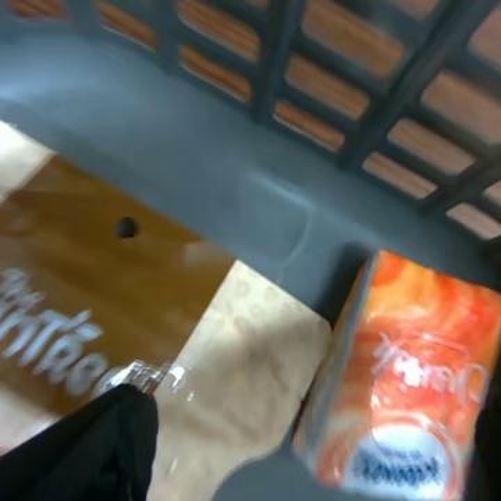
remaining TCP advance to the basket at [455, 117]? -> ~0.054 m
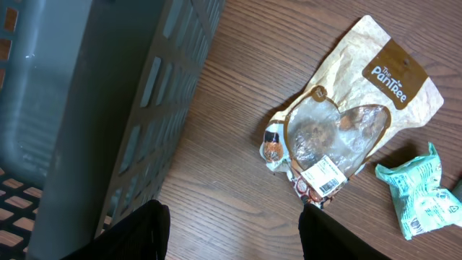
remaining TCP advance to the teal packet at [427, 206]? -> ~0.159 m
